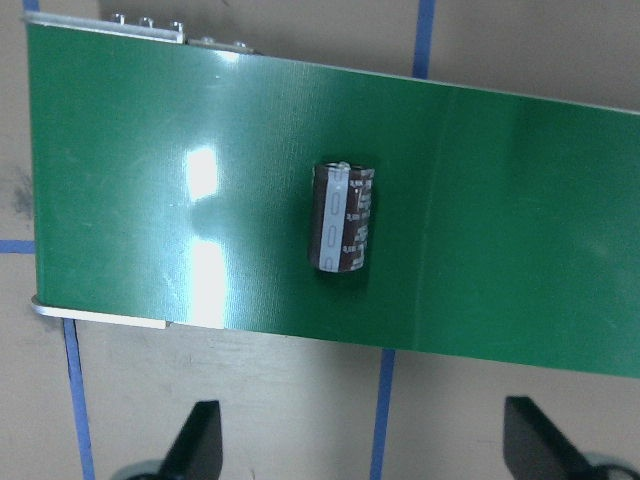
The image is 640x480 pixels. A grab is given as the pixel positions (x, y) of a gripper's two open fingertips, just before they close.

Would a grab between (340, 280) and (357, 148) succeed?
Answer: Yes

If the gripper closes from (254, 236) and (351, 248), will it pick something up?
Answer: No

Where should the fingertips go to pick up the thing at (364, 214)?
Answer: [[290, 211], [389, 220]]

